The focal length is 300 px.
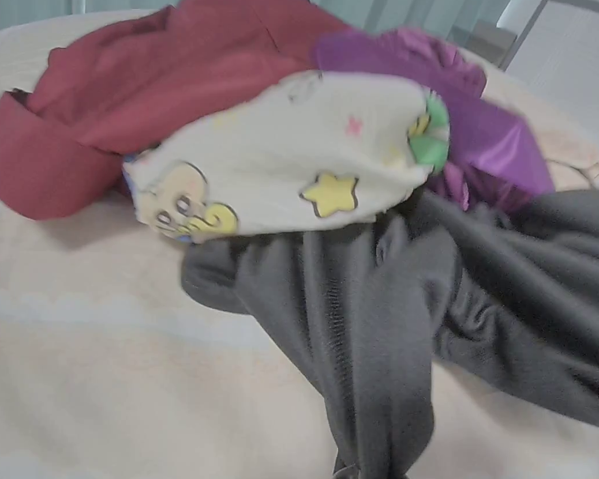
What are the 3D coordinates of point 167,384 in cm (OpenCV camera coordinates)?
(-5.8, 5.6, 11.3)

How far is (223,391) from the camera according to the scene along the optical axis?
0.375ft

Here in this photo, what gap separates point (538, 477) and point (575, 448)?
4.4 cm

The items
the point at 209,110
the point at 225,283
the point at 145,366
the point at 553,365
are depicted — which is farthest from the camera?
the point at 209,110

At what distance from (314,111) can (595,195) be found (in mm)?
124

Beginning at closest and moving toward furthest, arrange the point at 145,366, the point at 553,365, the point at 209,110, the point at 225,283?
the point at 553,365 → the point at 145,366 → the point at 225,283 → the point at 209,110

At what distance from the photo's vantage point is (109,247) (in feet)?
0.517

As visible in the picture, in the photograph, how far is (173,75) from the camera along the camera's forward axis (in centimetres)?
16.2

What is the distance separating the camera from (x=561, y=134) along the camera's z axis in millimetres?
477

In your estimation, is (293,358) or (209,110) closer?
(293,358)

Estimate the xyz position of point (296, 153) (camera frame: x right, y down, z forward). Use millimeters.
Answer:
(-2, -34, 120)

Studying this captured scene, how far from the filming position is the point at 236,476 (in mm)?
90

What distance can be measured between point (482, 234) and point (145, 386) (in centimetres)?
15.5

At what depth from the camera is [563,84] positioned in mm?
602

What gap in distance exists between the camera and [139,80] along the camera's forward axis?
150mm

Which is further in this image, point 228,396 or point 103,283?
point 103,283

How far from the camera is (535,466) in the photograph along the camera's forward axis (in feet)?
0.309

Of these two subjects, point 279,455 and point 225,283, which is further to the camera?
point 225,283

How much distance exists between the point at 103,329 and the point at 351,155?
0.435ft

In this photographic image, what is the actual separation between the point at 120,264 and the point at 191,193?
2.33 inches

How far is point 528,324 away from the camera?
9.6cm

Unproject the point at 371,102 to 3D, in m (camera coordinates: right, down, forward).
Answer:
(0.027, -0.056, 0.118)

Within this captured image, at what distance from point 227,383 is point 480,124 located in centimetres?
18.4
